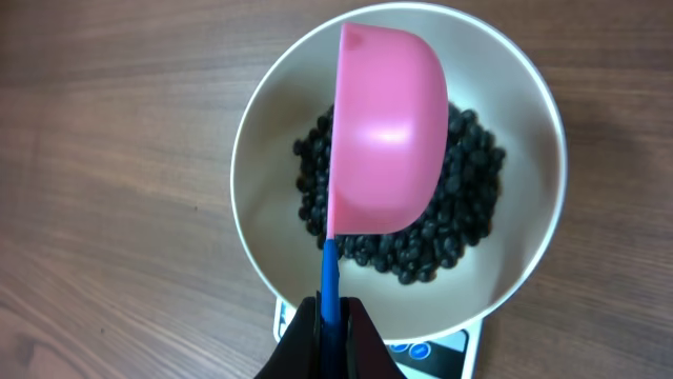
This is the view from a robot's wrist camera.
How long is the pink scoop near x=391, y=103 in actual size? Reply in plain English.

I make the pink scoop near x=391, y=103 about 62 mm.

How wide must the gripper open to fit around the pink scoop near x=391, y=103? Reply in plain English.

Maybe 34 mm.

